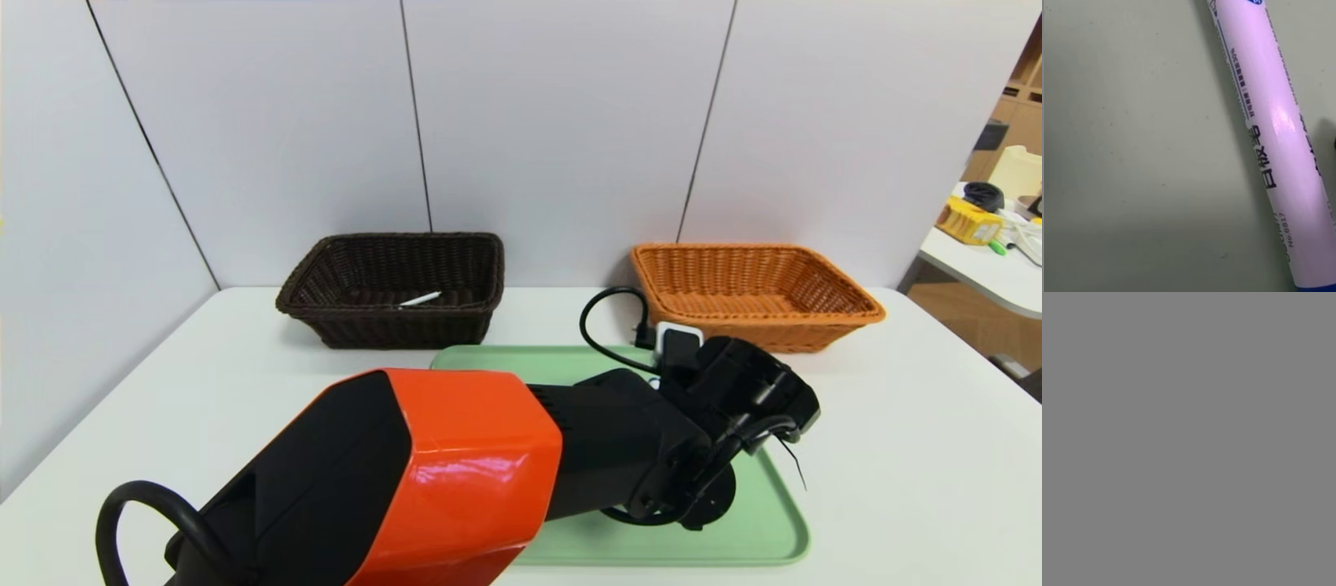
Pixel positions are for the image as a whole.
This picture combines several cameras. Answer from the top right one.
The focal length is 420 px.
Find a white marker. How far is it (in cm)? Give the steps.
Location: (1272, 121)
Endpoints: (1258, 163), (1311, 146)
Apparent size = sqrt((1311 - 1258)^2 + (163 - 146)^2) = 56 px
True size ≈ 1.6 cm
Distance = focal length * true size / apparent size = 420 * 1.6 / 56 = 12.0 cm
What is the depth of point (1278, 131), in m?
0.12
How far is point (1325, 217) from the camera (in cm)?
11.4
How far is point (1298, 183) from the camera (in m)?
0.12
